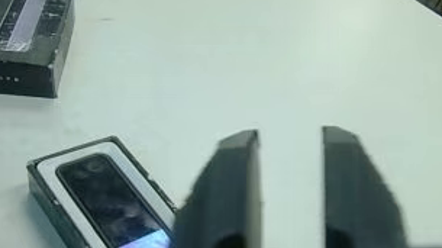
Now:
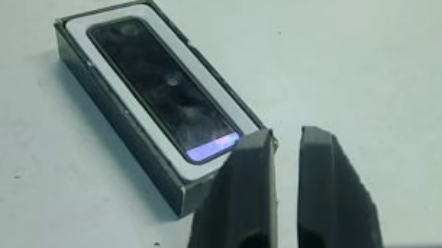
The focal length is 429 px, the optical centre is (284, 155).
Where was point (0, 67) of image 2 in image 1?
out of view
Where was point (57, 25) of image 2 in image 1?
[29, 167]
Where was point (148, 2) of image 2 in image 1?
[114, 139]
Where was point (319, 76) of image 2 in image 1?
[267, 193]
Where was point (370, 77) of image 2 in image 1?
[313, 192]
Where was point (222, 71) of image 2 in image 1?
[178, 194]
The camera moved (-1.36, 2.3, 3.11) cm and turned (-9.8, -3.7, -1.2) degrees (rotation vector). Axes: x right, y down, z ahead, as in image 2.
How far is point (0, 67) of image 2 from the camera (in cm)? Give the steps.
Same point in image 1: out of view, so can't triangulate
Depth ≈ 19.5 cm
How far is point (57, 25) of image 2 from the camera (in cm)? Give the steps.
Same point in image 1: (29, 167)
Lens distortion: small
With the camera's turn undone = (29, 167) rotated by (9.8, 3.7, 1.2) degrees = (63, 89)
Parallax in y = 89 - 25 = 64 px
Pixels from centre = 89 - 155 = -66 px
Depth = (focal length × move down - pixels from centre × move ahead) / parallax = (429 × 2.3 - (-66) × 3.11) / 64 = (986.7 - (-205.26)) / 64 = 1191.96 / 64 = 18.6 cm
